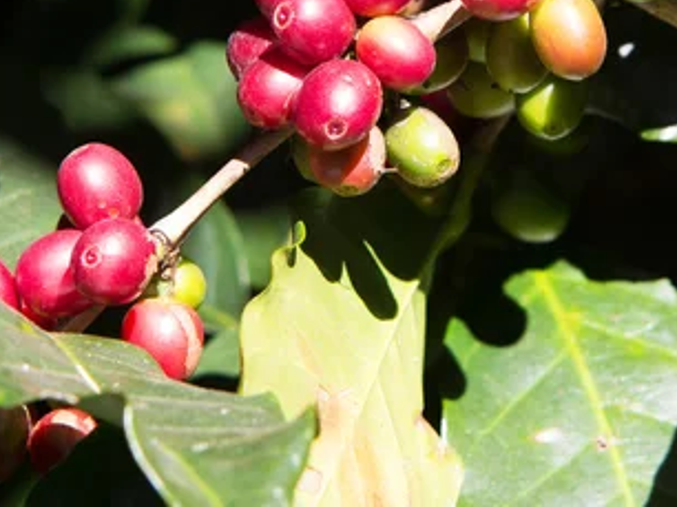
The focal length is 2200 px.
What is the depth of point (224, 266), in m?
0.458
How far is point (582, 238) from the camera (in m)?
0.459
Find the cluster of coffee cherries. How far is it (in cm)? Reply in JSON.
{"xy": [51, 304], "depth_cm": 35.4}
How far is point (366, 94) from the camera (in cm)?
34.0
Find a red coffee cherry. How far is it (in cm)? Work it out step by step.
Pixel: (49, 277)
Endpoints: (49, 233), (51, 322)
Size in the image = sqrt((51 - 49)^2 + (322 - 233)^2) = 89 px
Actual size ≈ 1.4 cm
Distance = focal length * actual size / size in the image = 2200 * 1.4 / 89 = 34.6 cm
